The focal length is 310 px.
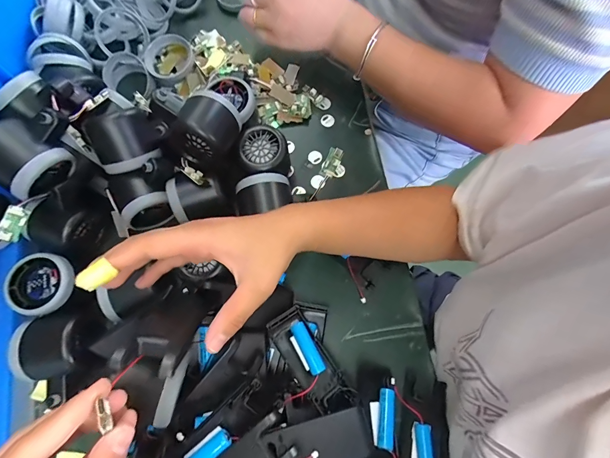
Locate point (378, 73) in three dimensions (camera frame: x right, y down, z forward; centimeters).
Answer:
(8.5, -17.7, 36.0)

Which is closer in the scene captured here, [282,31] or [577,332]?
[577,332]

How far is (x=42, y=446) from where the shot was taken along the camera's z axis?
142mm

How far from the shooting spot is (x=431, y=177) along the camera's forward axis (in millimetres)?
579

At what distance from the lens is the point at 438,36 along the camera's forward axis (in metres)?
0.394

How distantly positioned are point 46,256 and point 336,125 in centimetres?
34.0

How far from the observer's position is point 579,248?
202mm

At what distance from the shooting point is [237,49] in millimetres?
415

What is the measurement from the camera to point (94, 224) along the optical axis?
1.094 feet

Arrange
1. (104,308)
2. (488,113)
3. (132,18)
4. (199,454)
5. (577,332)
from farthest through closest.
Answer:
(132,18), (488,113), (104,308), (199,454), (577,332)

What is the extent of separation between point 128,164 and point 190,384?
8.58 inches

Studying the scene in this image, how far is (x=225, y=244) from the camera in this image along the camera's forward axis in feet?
0.734

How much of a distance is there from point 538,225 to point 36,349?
0.434 metres

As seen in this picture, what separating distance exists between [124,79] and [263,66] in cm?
18.5

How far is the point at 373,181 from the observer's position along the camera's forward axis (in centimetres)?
37.8

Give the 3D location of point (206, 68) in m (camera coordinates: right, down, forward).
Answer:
(-0.124, -0.201, 0.395)

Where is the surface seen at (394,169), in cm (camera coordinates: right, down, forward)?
(15.8, -10.5, 55.2)

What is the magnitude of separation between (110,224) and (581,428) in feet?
1.386

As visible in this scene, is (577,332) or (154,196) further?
(154,196)

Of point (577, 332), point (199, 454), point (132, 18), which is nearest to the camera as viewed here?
point (577, 332)

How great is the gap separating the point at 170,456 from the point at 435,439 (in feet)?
0.793

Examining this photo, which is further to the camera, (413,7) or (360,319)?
(413,7)

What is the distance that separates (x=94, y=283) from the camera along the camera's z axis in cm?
19.6
